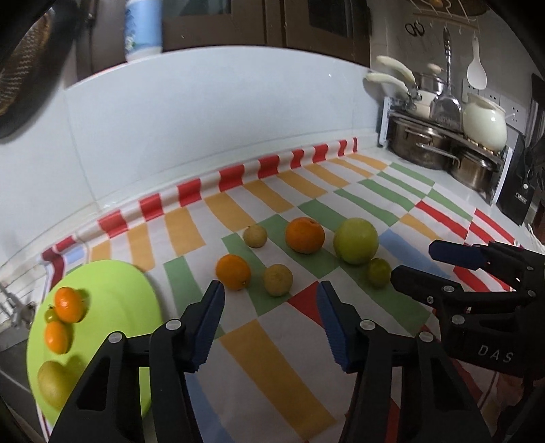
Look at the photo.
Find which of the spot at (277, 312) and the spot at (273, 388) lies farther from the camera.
the spot at (277, 312)
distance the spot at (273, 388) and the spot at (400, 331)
roughly 0.120 m
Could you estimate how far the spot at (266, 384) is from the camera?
roughly 0.125 m
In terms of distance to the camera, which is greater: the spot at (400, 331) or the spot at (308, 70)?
the spot at (308, 70)
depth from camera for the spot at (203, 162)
roughly 0.320 m
